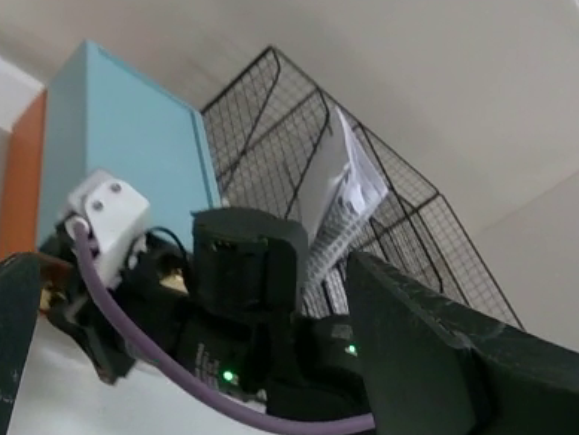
In this image, the teal-topped drawer box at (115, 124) sits on the gripper's left.
